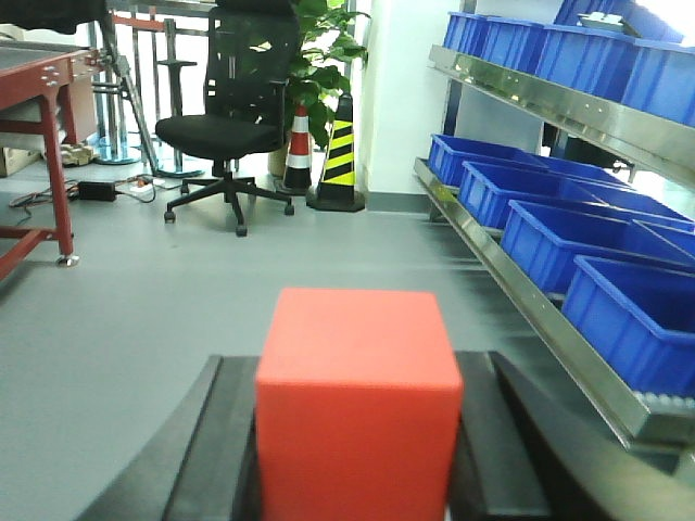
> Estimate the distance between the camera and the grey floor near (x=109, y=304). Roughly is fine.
Approx. 6 feet.
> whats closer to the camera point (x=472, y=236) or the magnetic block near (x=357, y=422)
The magnetic block near (x=357, y=422).
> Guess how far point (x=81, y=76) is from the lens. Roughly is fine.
Approx. 7 feet.
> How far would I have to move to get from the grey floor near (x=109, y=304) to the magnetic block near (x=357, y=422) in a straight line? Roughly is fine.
Approx. 7 feet.
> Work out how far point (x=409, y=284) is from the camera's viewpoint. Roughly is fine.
Approx. 7 feet.
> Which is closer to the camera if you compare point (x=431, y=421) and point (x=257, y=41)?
Point (x=431, y=421).
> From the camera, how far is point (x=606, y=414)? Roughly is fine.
Approx. 4 feet.
